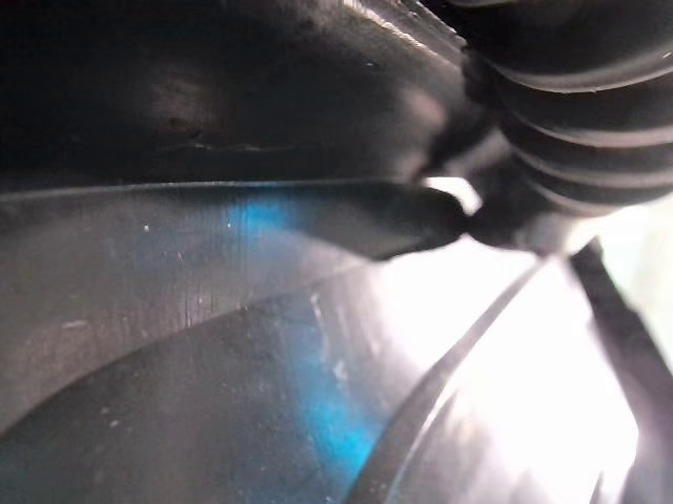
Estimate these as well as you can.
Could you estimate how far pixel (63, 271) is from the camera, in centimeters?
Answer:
7 centimeters
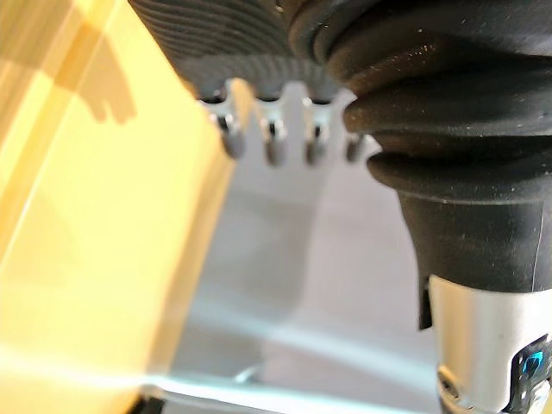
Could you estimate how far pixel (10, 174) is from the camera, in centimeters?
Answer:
11 centimeters
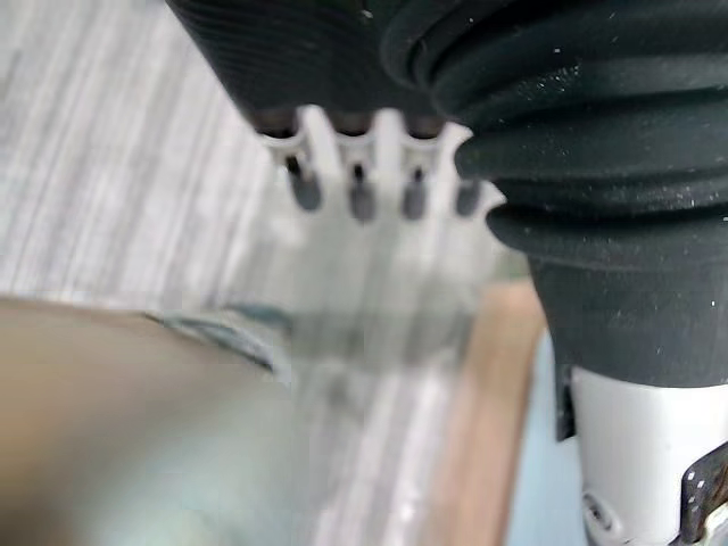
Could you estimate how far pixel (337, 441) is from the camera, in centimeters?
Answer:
52 centimeters
